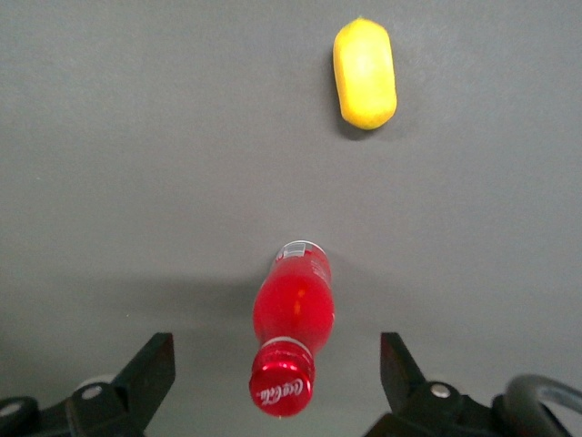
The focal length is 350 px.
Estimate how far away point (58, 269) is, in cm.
34.0
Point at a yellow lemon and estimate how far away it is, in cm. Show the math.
Pixel: (362, 52)
Opposite edges: (357, 18), (371, 129)
Span in pixels = √((371 − 357)² + (129 − 18)²) = 112 px
True span ≈ 8.4 cm
Depth = focal length × true span ÷ span in pixels = 350 × 8.4 ÷ 112 = 26.2 cm
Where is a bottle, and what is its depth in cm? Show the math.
Pixel: (294, 304)
Opposite edges: (254, 322), (329, 335)
Span in pixels = √((329 − 254)² + (335 − 322)²) = 76 px
True span ≈ 4.2 cm
Depth = focal length × true span ÷ span in pixels = 350 × 4.2 ÷ 76 = 19.3 cm
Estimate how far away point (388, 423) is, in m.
0.077
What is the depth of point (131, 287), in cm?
34.0
